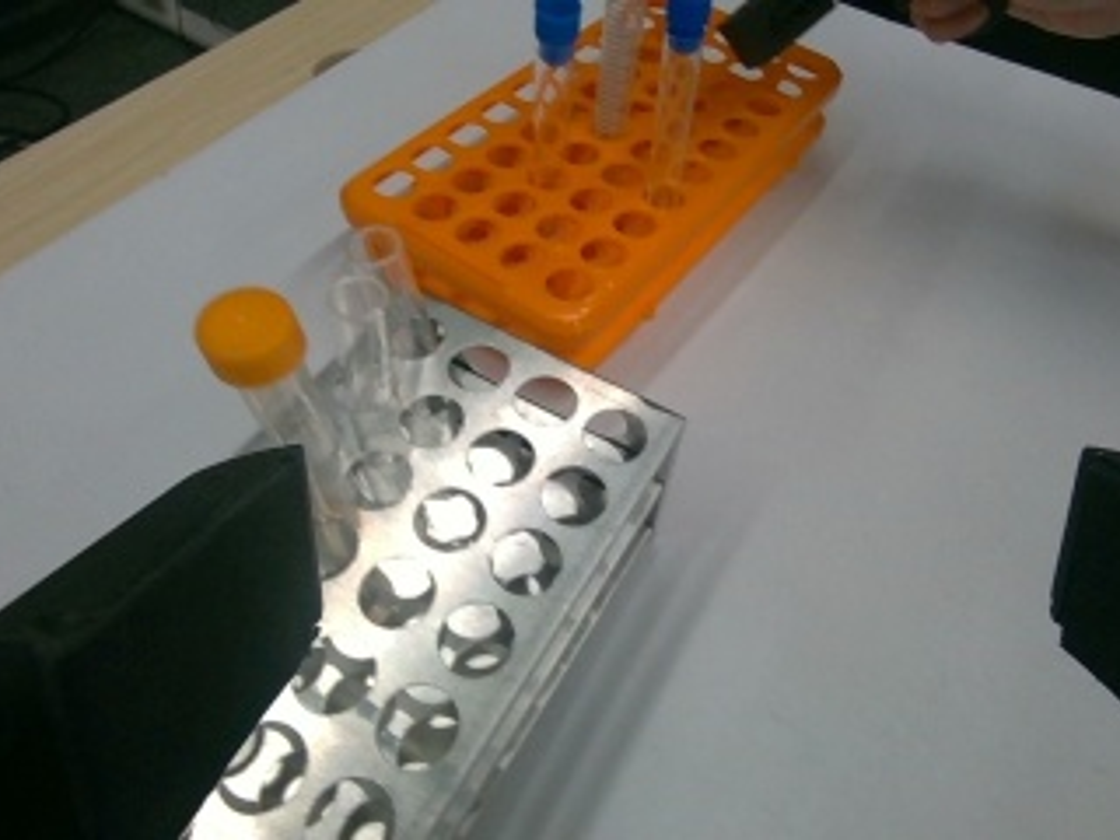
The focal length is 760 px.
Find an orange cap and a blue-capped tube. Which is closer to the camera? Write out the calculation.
Orange cap: pixel (246, 327), depth ≈ 16.4 cm
Blue-capped tube: pixel (673, 85), depth ≈ 28.1 cm
Comparison: 16.4 < 28.1
Closer: orange cap
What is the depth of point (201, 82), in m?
0.45
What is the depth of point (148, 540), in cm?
6.7
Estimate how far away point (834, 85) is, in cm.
38.7
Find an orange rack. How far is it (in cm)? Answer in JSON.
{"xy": [558, 257], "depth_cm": 29.5}
